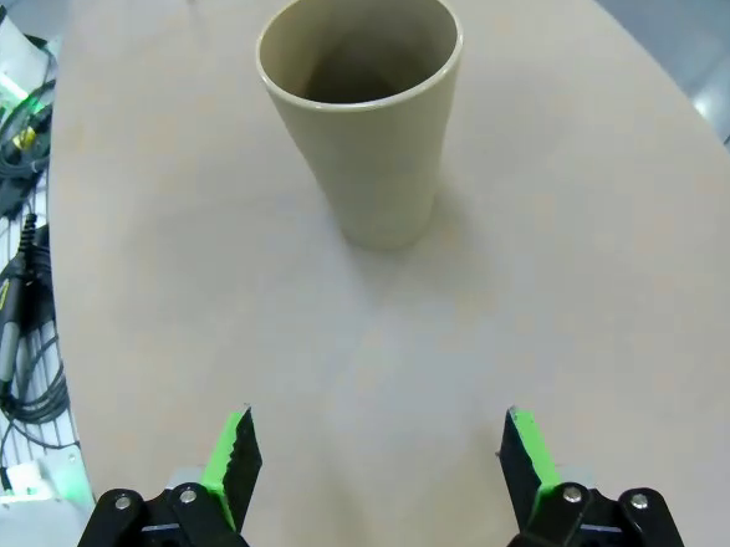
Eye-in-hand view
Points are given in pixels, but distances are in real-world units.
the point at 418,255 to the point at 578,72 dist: 229 mm
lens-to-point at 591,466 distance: 239 mm
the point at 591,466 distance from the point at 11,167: 809 mm
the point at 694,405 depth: 241 mm
